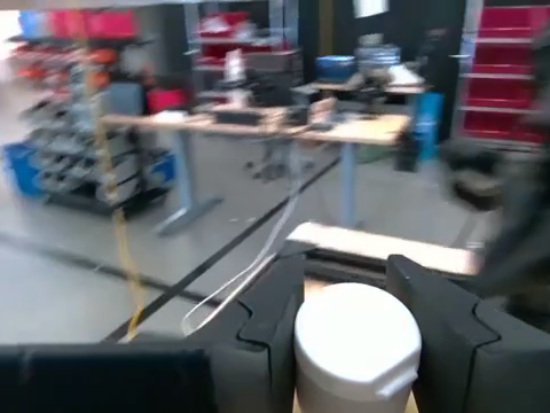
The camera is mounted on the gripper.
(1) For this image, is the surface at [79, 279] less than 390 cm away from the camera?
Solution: Yes.
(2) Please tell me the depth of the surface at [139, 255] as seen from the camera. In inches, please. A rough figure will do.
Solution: Approx. 94 in.
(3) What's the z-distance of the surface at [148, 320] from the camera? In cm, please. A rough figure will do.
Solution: Approx. 182 cm.
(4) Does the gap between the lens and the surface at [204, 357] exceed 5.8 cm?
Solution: No.
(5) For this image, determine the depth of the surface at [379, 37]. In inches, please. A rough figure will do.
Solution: Approx. 160 in.
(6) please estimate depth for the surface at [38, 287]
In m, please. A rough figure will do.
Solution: Approx. 2.11 m.
